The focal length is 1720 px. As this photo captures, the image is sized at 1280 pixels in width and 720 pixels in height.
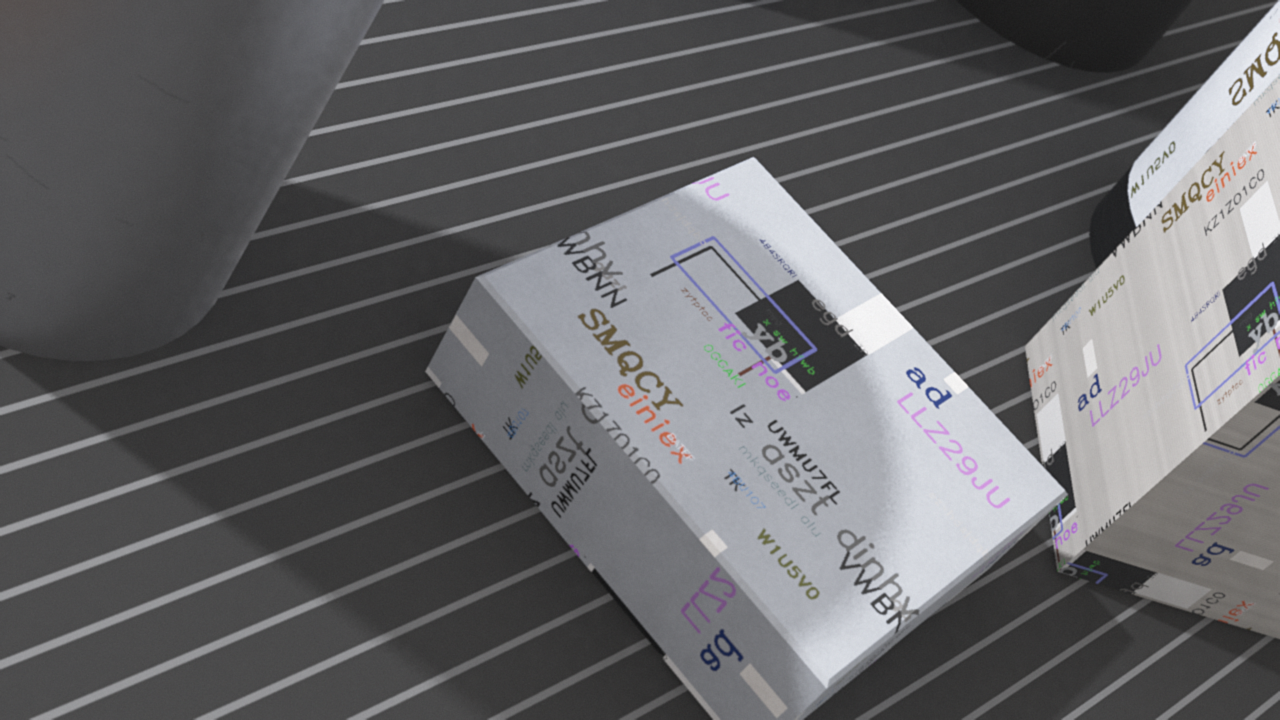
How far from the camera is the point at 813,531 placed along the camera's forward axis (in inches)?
10.41

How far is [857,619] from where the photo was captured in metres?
0.257

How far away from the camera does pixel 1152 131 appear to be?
431 millimetres

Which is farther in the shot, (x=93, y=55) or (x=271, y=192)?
(x=271, y=192)

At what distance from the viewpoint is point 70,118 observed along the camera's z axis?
0.215m

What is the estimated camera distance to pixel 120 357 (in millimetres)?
264

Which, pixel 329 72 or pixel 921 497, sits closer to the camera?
pixel 329 72

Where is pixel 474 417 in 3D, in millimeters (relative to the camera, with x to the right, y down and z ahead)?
(-27, 9, 282)

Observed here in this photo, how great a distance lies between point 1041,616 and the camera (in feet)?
1.024

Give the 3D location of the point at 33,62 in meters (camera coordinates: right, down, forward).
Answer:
(-0.073, -0.036, 0.208)

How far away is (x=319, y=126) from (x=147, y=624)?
0.108 m

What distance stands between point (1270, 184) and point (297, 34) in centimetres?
17.1

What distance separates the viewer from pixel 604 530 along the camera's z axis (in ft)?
0.884

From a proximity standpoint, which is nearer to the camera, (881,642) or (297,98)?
(297,98)

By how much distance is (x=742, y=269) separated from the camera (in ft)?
0.967

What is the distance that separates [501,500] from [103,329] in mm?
67

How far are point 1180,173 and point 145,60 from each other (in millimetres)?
235
